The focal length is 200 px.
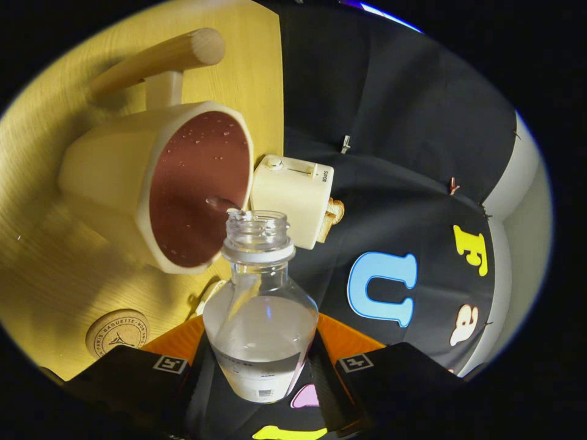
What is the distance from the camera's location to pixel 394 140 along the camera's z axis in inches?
34.52

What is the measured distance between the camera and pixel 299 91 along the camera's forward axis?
800mm

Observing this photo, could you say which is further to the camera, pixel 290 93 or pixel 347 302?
pixel 290 93

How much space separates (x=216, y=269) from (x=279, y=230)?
30.5cm

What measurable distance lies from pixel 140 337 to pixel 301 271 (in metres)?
0.54

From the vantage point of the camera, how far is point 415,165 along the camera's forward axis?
0.96m

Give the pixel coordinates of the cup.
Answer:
[155,183]

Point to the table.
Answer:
(32, 263)

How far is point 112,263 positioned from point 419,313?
864mm

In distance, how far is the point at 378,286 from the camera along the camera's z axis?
62.6cm

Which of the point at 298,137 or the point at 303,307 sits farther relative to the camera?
the point at 298,137

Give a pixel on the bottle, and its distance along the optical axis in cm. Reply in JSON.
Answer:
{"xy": [260, 318], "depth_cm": 8.2}

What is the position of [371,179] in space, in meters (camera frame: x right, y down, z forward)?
(0.391, -0.227, 0.927)

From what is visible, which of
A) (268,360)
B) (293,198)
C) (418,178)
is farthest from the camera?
(418,178)

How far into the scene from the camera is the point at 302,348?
84 millimetres

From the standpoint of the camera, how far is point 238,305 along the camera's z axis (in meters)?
0.08

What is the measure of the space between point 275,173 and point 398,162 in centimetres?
92.0

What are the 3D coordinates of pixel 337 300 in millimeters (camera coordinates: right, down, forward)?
(149, 295, 589)

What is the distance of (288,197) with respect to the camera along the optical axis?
1.186 feet

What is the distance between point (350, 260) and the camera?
2.230 ft
